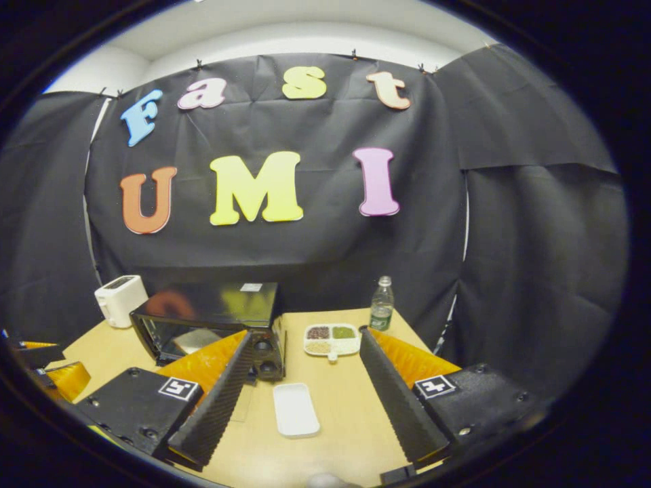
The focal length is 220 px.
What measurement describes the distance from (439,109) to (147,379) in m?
1.200

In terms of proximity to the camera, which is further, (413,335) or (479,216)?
(479,216)

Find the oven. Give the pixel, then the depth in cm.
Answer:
(214, 318), 35.9 cm

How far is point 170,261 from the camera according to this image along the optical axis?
0.707m

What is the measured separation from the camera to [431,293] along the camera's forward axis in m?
0.838

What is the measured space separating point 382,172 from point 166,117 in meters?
0.943

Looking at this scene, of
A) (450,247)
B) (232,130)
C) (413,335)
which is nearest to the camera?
(413,335)

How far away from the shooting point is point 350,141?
0.735m

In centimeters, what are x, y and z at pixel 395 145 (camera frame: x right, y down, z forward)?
(27.9, -42.7, 73.0)

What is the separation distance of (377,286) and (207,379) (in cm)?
79.4

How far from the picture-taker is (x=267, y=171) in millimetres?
729

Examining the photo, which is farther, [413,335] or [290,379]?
[413,335]

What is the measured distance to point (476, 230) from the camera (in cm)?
72.9

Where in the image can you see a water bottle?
(382,305)

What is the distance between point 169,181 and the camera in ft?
2.124

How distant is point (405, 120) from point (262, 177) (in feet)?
2.127

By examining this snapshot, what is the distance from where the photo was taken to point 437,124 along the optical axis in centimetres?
72.7

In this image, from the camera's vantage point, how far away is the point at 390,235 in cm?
78.9

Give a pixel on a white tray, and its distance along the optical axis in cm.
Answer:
[296,409], 30.1 cm

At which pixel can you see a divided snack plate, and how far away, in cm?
[331,339], 57.2 cm

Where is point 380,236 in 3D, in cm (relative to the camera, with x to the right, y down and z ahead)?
(20.1, -3.3, 78.6)
